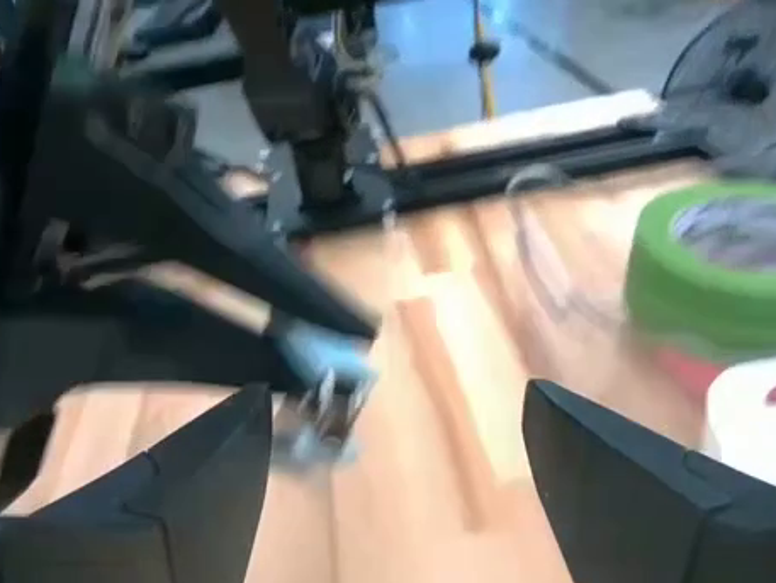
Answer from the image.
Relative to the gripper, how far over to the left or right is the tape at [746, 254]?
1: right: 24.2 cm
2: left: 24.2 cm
1
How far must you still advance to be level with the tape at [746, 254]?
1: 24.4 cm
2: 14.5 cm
1
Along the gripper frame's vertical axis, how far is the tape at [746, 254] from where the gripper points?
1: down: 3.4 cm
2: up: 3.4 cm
1
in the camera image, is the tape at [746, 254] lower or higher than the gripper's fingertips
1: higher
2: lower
1
